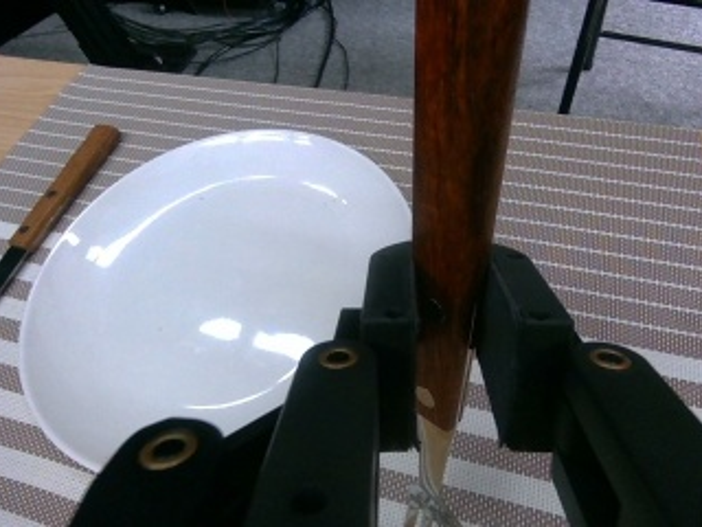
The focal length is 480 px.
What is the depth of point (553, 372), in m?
0.076
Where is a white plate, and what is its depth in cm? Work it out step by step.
Location: (202, 273)
Edges: (64, 451), (318, 137)
Apparent span = sqrt((318 - 64)**2 + (451 - 137)**2) = 404 px
True span ~ 20.0 cm
Depth = focal length * true span / apparent span = 480 * 20.0 / 404 = 23.8 cm
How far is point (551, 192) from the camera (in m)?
0.275
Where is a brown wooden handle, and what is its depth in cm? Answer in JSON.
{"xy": [468, 29], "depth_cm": 6.5}
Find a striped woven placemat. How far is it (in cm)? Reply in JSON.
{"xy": [604, 207], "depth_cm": 26.6}
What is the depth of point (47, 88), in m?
0.371
